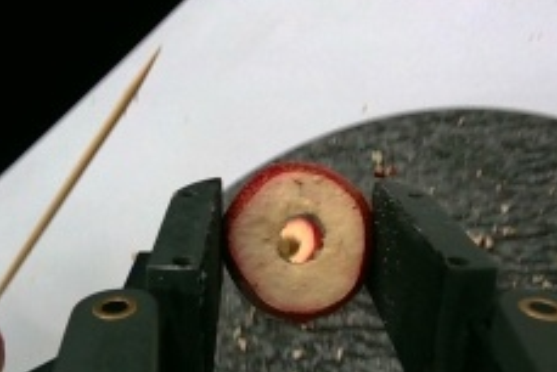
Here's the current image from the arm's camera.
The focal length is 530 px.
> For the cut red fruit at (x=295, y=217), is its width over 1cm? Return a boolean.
true
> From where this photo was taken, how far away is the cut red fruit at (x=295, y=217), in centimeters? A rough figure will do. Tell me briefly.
Depth: 10cm.
